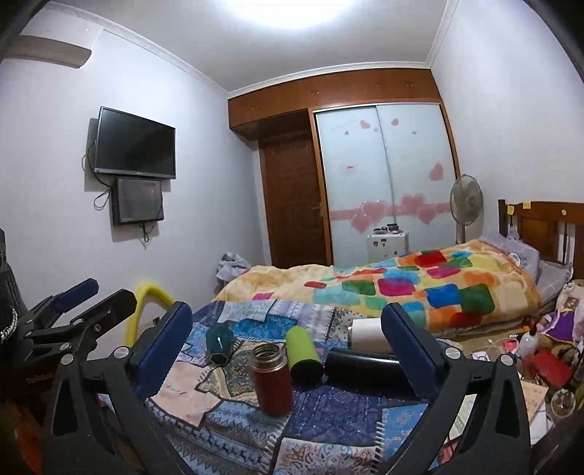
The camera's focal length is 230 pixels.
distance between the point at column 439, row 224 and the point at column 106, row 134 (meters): 2.88
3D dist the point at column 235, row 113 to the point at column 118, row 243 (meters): 2.13
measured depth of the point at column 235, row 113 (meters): 2.44
